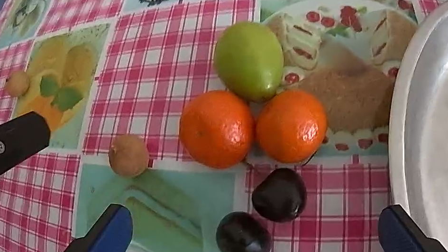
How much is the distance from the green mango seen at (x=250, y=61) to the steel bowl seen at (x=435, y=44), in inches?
Approximately 4.3 inches.
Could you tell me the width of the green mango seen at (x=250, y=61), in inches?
Approximately 1.5 inches.
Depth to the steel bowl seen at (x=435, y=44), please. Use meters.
Approximately 0.141 meters.
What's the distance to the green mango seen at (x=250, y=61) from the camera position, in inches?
Approximately 5.8 inches.
